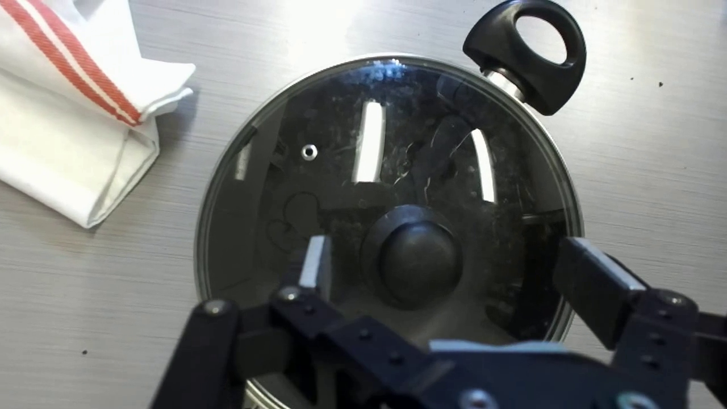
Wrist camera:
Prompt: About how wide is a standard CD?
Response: About 12 cm

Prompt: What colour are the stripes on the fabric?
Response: The stripes are a reddish orange.

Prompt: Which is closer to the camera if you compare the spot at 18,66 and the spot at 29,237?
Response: the spot at 18,66

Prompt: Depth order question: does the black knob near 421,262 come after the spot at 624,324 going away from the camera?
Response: yes

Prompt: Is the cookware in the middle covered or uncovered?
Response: Covered

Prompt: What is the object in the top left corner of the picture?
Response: A cloth towel

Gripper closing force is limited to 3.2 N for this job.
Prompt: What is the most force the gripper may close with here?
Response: 3.2 N

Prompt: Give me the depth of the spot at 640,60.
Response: approximately 40.0 cm

